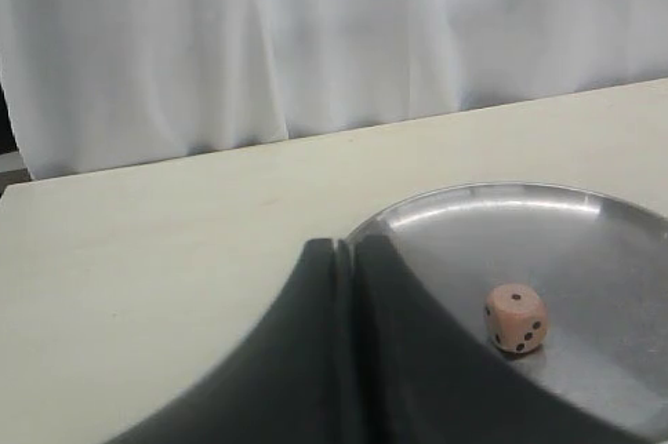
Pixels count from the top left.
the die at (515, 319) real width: 3.4cm
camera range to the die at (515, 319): 37.6cm
